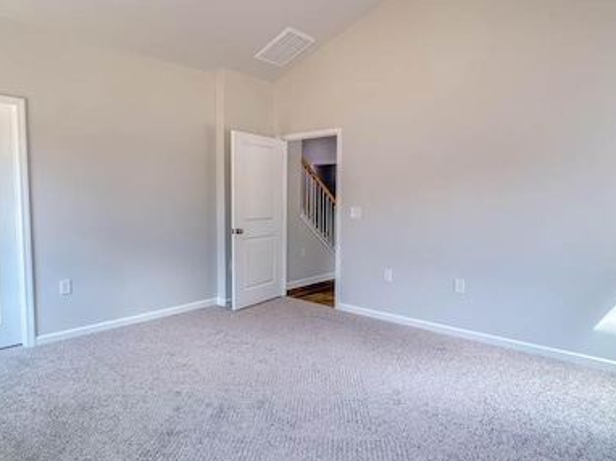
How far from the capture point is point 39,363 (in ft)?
10.3

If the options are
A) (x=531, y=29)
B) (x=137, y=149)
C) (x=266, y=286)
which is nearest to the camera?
(x=531, y=29)

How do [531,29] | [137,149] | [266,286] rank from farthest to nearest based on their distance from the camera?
1. [266,286]
2. [137,149]
3. [531,29]

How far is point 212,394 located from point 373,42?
3.49 meters

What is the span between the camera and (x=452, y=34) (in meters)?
3.68

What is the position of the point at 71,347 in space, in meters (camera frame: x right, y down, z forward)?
(-1.94, 0.95, 3.47)

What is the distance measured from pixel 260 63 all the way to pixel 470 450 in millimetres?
4024

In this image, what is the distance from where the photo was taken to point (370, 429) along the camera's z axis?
91.8 inches

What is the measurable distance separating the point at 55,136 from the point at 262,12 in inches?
81.6

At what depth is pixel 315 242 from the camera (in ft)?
20.1

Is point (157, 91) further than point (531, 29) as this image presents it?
Yes

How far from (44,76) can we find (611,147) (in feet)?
14.2

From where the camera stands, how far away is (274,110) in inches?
201

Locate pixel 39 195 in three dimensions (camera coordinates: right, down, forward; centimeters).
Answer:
(-219, -29, 344)

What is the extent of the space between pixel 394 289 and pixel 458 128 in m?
1.64

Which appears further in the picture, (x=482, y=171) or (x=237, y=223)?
(x=237, y=223)

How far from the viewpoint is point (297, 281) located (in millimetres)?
5872

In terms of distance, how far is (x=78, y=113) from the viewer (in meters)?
3.60

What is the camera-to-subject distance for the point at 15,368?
3062mm

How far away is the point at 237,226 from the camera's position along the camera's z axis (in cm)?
457

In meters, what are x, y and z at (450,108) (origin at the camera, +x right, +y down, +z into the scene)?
(1.25, -1.08, 3.75)

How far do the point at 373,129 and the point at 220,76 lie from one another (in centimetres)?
174
